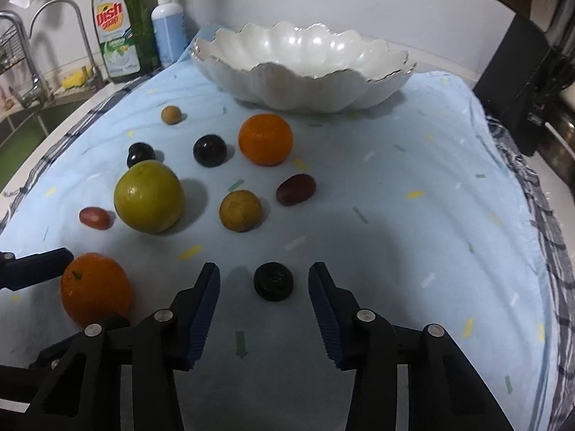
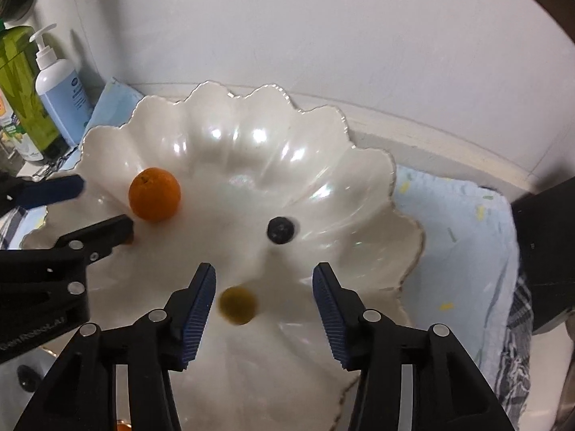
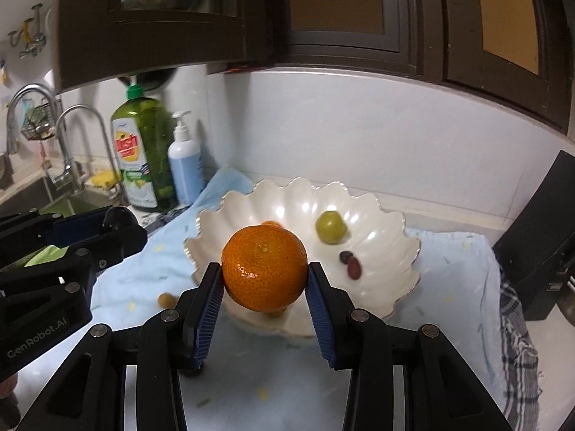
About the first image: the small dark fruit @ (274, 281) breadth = 0.9in
